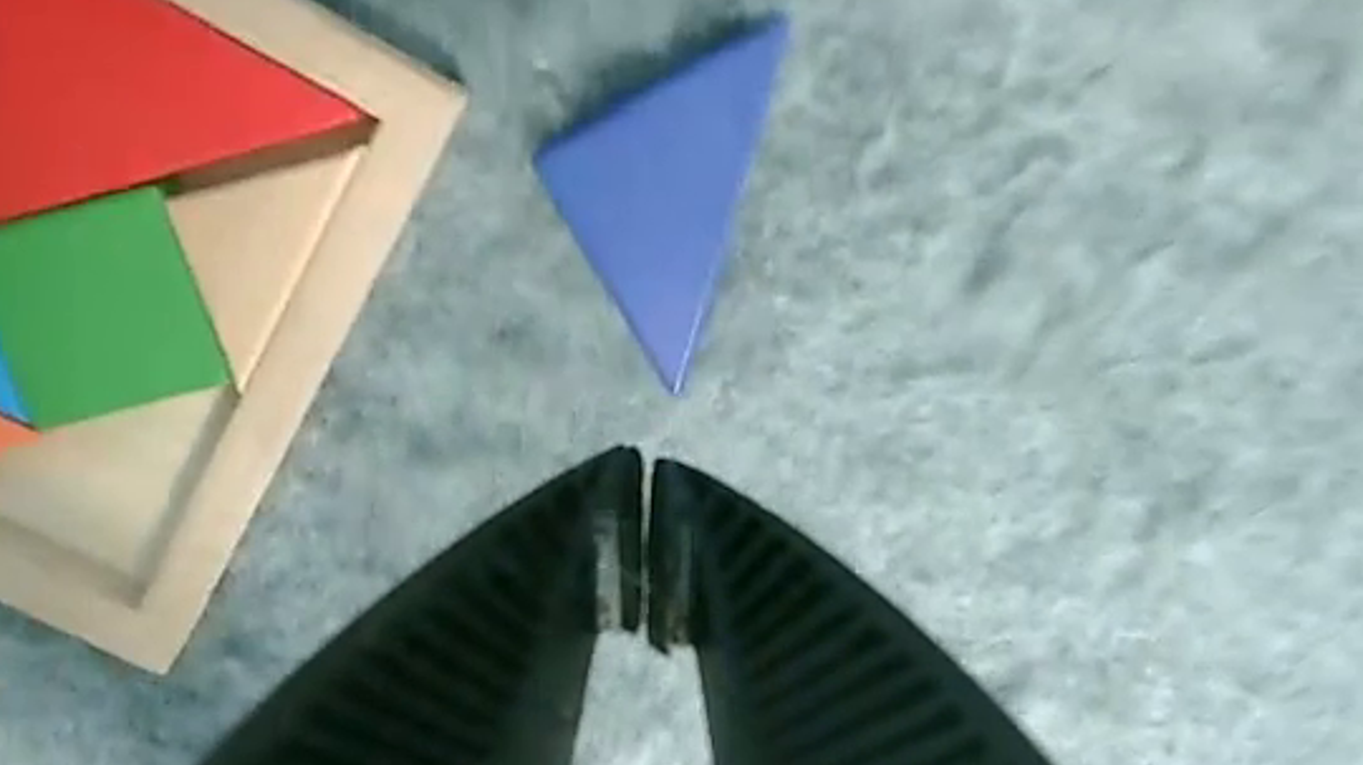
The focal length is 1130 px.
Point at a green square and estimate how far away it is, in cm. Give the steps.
Position in the image: (84, 289)
Opposite edges: (66, 209), (118, 407)
Size in the image = sqrt((118 - 66)^2 + (407 - 209)^2) = 205 px
True size ≈ 3.4 cm
Distance from the camera = focal length * true size / size in the image = 1130 * 3.4 / 205 = 18.7 cm
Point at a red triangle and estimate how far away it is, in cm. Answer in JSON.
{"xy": [64, 87], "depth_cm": 17.9}
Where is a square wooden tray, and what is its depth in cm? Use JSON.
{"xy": [102, 528], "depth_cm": 20.7}
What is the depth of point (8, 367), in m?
0.190
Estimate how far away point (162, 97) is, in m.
0.180
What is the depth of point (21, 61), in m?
0.178
